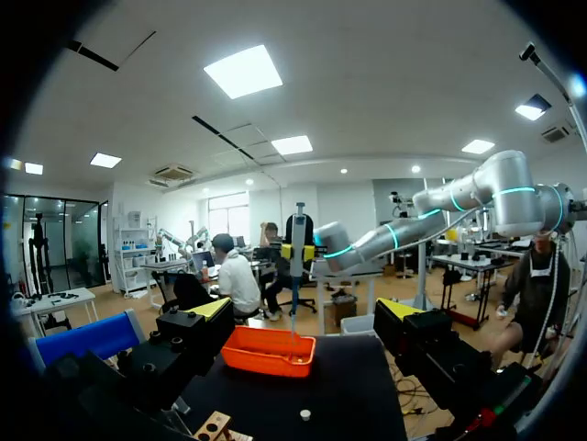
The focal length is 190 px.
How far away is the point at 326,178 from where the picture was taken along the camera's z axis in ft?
16.34

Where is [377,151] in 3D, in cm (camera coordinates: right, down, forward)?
(145.9, -153.7, 339.2)

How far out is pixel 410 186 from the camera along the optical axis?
5036 millimetres

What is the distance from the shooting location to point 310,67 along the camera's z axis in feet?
4.37

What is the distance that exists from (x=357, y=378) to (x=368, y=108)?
8.611ft

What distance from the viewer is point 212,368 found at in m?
0.44

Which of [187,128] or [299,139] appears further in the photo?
[299,139]

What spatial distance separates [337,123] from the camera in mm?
2440

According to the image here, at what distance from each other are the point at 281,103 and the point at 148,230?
4275mm

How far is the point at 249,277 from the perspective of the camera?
1.90m

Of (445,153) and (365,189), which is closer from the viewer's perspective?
(445,153)

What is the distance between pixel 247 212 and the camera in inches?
221.30

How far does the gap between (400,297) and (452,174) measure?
407.3 centimetres

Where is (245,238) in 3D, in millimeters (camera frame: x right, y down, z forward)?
(-1697, 253, 5596)

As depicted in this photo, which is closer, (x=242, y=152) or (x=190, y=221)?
(x=190, y=221)

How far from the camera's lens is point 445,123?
2014 mm

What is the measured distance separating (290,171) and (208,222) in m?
3.32

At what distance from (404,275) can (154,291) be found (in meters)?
5.65

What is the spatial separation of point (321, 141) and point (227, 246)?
2.24 m

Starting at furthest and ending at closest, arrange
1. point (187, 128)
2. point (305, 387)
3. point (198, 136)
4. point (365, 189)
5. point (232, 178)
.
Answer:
1. point (365, 189)
2. point (232, 178)
3. point (198, 136)
4. point (187, 128)
5. point (305, 387)

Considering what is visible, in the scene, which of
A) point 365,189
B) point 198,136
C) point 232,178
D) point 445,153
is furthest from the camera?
point 365,189

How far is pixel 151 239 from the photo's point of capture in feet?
12.49

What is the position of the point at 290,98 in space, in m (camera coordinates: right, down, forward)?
(-0.139, -1.466, 1.822)
